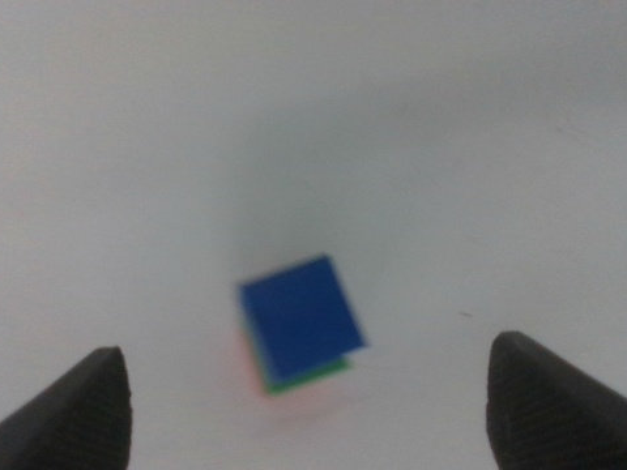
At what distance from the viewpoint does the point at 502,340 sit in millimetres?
119

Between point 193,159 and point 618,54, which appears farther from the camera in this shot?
point 618,54

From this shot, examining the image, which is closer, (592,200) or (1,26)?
(1,26)

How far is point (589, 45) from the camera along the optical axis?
54.9 centimetres

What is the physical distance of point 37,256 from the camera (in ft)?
1.36

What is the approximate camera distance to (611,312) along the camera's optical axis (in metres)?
0.48

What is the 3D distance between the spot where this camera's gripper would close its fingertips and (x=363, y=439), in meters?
0.32

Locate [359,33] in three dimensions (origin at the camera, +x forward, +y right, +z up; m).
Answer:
(0.511, 0.040, 0.173)

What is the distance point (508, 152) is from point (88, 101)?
34.2 cm

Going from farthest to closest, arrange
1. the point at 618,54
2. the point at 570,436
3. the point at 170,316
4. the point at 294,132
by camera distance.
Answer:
the point at 618,54
the point at 294,132
the point at 170,316
the point at 570,436

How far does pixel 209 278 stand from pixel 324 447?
0.14 meters

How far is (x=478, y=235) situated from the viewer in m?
0.47

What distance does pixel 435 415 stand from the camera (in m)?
0.43

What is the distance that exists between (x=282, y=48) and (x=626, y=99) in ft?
1.01

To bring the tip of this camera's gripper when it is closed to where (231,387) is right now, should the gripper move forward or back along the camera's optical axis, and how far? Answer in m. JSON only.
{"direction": "forward", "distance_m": 0.289}

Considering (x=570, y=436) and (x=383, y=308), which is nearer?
(x=570, y=436)

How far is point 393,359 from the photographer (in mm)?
433

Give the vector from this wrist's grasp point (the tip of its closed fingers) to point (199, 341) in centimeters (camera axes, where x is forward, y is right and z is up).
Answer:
(29.5, -8.1, -4.4)

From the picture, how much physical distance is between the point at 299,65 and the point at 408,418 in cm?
29.1

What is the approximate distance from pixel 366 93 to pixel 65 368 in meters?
0.31

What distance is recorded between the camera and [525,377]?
10.4 cm

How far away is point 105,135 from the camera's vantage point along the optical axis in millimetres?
447

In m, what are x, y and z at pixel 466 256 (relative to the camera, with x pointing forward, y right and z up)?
(0.468, 0.120, -0.017)

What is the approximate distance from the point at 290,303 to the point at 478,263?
0.24 metres

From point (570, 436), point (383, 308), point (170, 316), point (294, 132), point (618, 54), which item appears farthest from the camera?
point (618, 54)

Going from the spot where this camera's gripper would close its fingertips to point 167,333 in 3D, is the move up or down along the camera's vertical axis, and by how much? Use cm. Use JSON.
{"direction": "down", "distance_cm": 3.8}

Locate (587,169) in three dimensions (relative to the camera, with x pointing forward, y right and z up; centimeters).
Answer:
(51.2, 23.2, 5.6)
